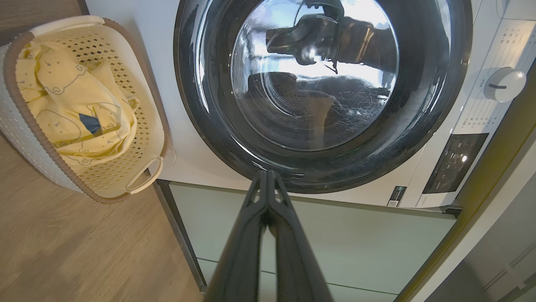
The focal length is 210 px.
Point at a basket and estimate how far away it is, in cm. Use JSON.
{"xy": [97, 40], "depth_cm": 35.6}
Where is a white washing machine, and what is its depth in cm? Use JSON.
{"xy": [362, 63], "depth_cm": 36.8}
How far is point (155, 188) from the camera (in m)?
0.687
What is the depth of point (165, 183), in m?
0.644
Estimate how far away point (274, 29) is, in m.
0.373
